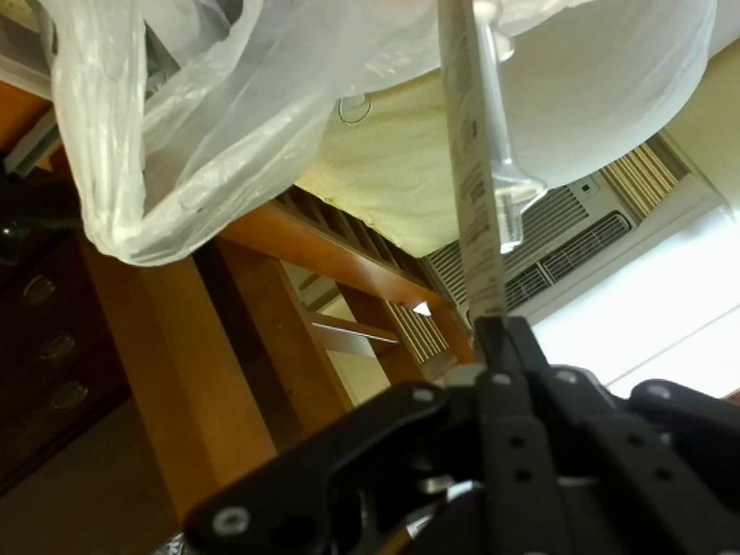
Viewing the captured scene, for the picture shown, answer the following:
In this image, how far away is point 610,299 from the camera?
4.407 ft

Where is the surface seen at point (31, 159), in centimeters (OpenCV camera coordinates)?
(-25.9, -9.1, 45.2)

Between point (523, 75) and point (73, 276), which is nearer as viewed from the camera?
point (523, 75)

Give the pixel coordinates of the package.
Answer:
[473, 169]

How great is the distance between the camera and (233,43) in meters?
0.240

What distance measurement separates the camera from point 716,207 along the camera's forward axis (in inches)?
48.21

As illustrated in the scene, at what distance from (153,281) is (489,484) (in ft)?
1.265

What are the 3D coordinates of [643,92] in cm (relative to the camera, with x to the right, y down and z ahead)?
(35.2, -23.9, 71.1)

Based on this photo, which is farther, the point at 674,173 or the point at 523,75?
the point at 674,173

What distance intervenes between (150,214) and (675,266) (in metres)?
1.326

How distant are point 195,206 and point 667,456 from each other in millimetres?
197

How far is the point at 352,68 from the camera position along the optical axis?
0.247 meters

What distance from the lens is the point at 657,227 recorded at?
50.56 inches

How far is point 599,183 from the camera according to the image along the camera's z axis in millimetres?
1359

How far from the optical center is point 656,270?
4.267 ft

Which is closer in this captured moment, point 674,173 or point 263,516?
point 263,516

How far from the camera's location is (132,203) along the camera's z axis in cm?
20.5

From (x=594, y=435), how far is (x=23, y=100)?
47.5 centimetres
